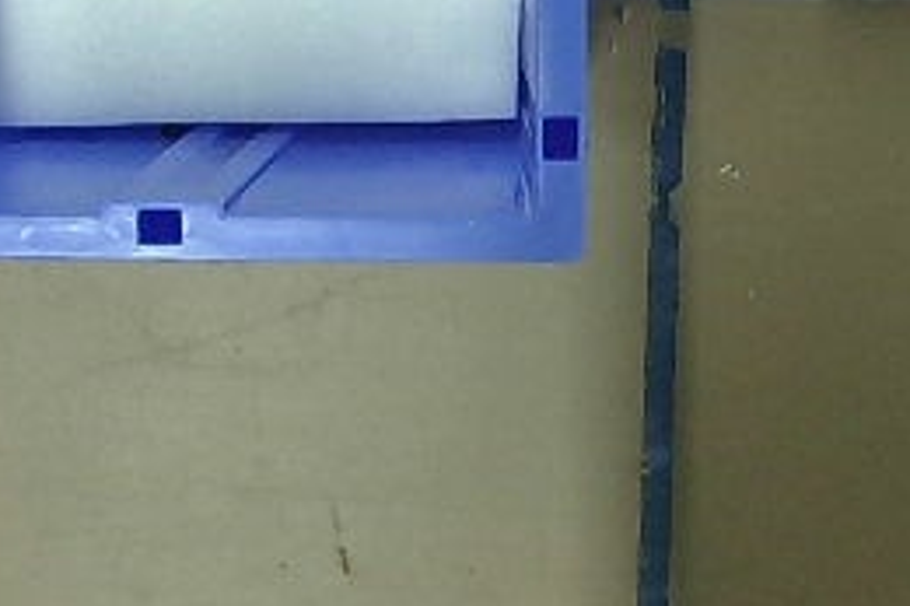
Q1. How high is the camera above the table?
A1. 0.516m

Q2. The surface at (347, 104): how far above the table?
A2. 0.037m

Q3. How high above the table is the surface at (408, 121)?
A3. 0.038m

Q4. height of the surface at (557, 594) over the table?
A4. 0.000m

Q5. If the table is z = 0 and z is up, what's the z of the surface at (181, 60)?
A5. 0.037m

